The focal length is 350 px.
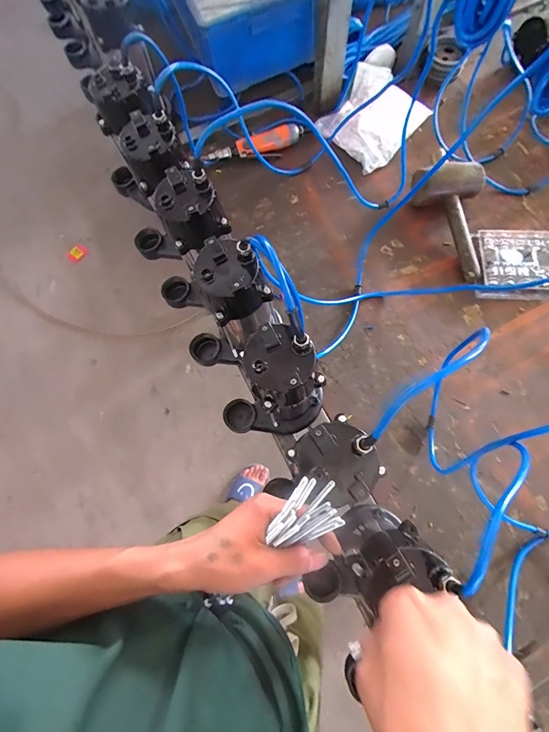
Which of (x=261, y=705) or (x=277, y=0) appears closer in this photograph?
(x=261, y=705)

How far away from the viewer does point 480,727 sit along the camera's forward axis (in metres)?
0.170

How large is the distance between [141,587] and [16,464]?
1583 mm

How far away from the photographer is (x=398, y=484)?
0.575 meters

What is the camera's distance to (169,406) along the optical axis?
149.6cm

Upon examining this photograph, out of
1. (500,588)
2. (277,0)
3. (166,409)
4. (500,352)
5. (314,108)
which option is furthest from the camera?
(166,409)

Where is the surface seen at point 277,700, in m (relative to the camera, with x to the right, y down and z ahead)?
(0.004, 0.359, 0.371)

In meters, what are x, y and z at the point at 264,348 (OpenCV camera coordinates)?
(-0.011, -0.021, 0.408)

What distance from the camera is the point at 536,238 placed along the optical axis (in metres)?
0.692

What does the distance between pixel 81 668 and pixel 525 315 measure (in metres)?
0.822

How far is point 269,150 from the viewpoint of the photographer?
78.1 cm

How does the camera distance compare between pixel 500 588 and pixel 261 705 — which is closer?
pixel 261 705

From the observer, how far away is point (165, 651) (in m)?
0.311

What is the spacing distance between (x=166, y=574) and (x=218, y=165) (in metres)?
0.823

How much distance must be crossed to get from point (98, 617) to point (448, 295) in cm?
73.2

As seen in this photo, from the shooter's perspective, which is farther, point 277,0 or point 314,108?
point 314,108

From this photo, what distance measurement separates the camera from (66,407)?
5.067 feet

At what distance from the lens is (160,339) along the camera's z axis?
157.8 cm

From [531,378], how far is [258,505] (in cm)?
57.8

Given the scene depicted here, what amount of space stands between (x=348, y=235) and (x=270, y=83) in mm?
462

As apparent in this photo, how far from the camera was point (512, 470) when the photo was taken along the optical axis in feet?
1.909

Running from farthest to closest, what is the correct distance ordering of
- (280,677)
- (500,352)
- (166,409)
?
1. (166,409)
2. (500,352)
3. (280,677)

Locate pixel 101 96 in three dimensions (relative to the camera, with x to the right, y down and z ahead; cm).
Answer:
(-28.8, -44.8, 57.6)
